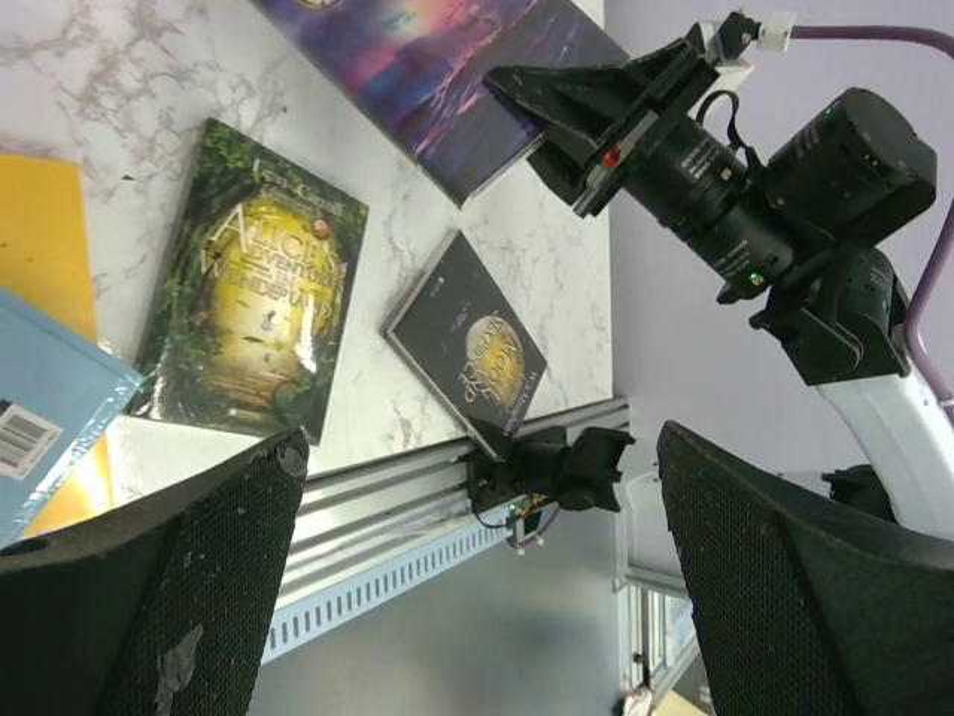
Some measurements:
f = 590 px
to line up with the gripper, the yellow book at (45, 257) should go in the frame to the right.
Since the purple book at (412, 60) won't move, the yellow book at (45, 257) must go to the right in the image to meet it.
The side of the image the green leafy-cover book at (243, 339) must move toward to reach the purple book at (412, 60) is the right.
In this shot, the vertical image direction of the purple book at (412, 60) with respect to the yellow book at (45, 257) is up.
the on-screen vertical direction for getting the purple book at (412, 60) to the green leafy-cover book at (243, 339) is down
